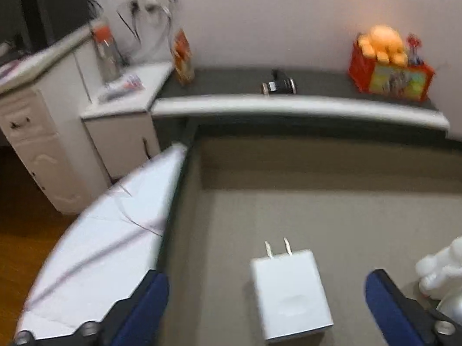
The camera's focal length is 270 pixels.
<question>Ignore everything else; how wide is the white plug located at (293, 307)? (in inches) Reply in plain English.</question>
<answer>I'd say 1.5 inches.</answer>
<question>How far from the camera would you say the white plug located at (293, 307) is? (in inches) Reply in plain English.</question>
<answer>I'd estimate 5.5 inches.</answer>
